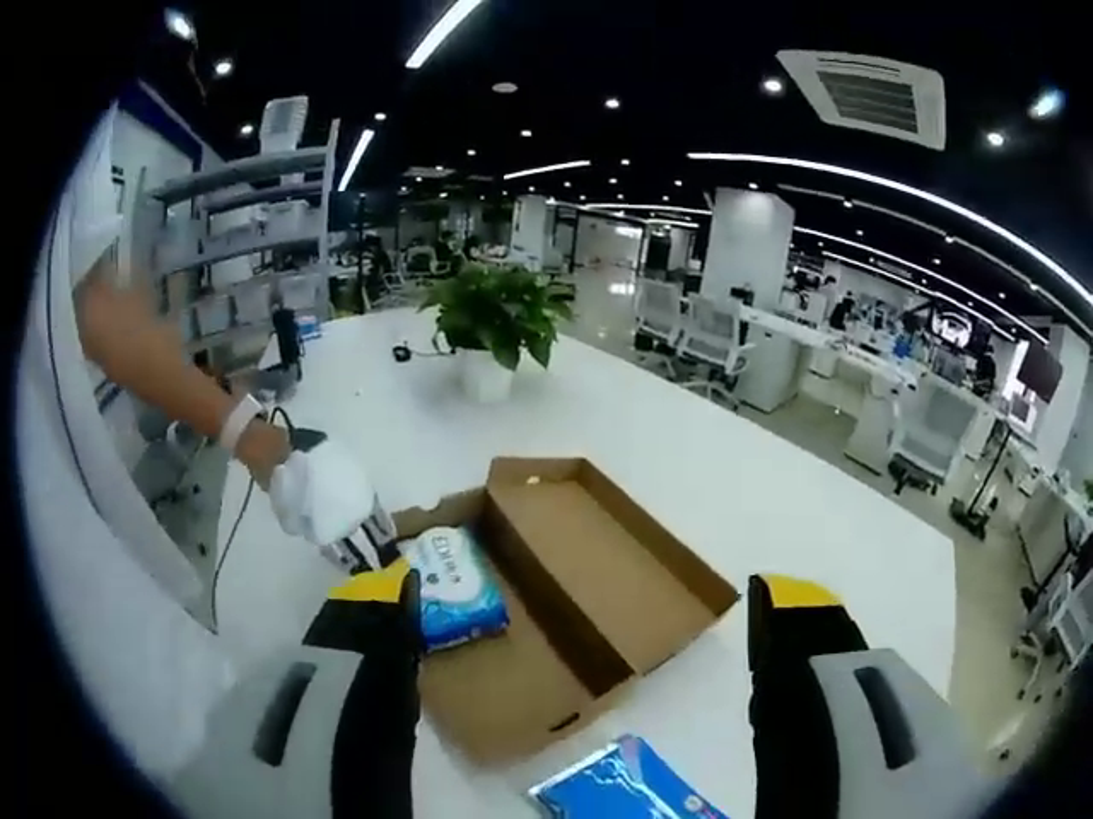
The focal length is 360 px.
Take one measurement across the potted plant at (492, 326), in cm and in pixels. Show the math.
Physical size: about 28.0 cm
Edge pixels: (454, 348), (560, 289)
Apparent size = sqrt((560 - 454)^2 + (348 - 289)^2) = 121 px
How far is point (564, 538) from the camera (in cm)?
39.8
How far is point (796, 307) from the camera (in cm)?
479.2
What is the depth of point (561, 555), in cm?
36.6
